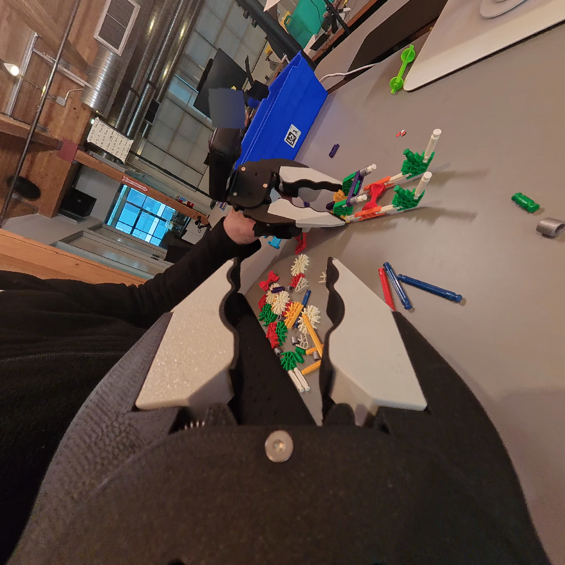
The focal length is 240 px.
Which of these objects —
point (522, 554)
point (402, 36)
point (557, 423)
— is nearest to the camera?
point (522, 554)

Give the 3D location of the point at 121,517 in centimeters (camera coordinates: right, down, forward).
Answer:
(-2.7, 4.0, 4.0)

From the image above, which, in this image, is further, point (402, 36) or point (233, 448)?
point (402, 36)

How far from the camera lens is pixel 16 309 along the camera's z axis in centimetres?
28.5

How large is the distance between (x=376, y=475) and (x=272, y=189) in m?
0.338

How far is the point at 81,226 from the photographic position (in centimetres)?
450.4

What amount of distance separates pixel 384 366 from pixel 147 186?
5.471 metres

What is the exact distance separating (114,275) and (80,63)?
189.62 inches

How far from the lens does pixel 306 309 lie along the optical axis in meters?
0.317

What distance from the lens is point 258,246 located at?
1.473 feet

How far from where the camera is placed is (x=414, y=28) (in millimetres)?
368

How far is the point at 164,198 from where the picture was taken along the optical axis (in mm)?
4610

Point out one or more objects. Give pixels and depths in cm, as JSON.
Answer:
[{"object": "red rod", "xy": [385, 287], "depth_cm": 22.6}, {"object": "blue bin", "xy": [284, 113], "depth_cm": 53.9}]

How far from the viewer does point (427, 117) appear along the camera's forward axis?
27.5 centimetres

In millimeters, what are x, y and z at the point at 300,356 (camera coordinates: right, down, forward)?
(21, 90, 291)

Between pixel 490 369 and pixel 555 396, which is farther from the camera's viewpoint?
pixel 490 369

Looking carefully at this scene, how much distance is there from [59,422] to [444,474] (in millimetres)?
307

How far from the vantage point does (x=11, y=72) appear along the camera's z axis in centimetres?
275.4
